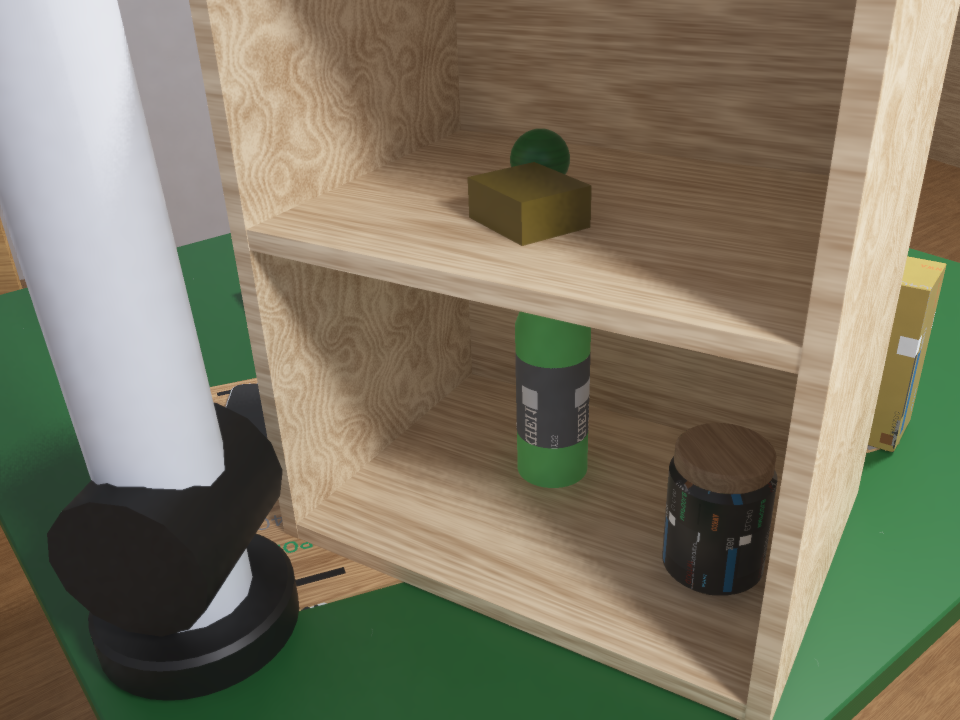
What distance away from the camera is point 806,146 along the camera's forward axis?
659 mm

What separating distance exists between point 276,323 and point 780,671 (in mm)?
405

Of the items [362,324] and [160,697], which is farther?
[362,324]

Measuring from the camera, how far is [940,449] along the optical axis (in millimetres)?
814

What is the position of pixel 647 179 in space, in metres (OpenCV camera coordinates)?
(0.123, -0.133, 0.667)

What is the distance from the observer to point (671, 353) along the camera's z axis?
31.28 inches

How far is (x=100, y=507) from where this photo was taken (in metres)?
0.532

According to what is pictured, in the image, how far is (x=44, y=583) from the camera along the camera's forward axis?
70.2 cm

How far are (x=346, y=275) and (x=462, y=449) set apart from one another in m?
0.198

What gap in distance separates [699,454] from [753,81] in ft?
0.901

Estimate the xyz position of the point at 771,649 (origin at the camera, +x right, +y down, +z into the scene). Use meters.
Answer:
(0.170, 0.169, 0.528)

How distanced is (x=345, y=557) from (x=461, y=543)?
9.3cm

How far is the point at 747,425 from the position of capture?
2.581ft

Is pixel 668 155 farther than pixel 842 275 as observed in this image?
Yes

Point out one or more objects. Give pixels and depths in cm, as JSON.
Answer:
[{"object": "block", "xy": [529, 203], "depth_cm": 55.2}, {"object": "jar", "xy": [719, 508], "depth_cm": 59.7}]

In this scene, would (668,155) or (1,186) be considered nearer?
(1,186)

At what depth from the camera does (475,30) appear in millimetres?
756

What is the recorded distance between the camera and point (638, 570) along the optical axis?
666mm
